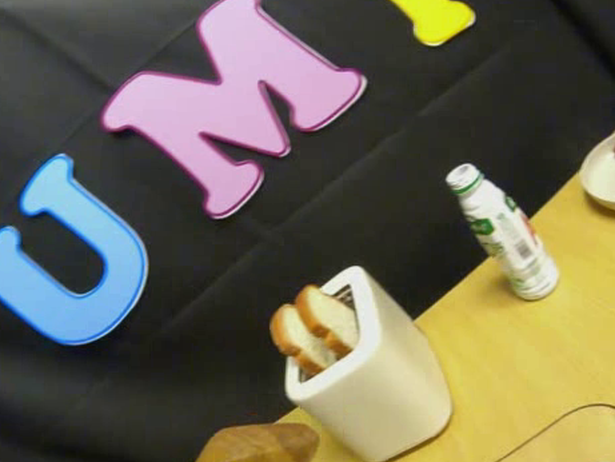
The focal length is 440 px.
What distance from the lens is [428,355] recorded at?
49.1 centimetres

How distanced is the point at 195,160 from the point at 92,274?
11.21 inches

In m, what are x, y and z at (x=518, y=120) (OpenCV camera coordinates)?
(0.408, -0.253, 0.728)

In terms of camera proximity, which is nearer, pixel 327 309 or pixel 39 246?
pixel 327 309

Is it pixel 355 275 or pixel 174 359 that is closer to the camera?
pixel 355 275

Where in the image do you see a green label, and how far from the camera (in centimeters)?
(503, 231), 46.5 centimeters

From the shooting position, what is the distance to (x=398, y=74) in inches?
27.41

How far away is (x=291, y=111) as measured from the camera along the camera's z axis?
27.06 inches

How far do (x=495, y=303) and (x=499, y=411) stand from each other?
7.93 inches

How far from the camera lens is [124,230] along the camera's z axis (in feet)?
2.209

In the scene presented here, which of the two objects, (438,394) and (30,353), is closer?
(438,394)

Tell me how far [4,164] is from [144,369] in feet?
1.674

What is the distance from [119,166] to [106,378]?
0.441 metres

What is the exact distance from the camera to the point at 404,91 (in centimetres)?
70.1

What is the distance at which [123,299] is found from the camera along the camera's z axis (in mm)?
681

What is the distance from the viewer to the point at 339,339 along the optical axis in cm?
43.3

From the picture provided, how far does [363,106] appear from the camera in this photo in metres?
0.697

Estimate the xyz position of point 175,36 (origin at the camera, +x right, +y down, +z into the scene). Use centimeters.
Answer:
(-20.2, -39.3, 65.0)
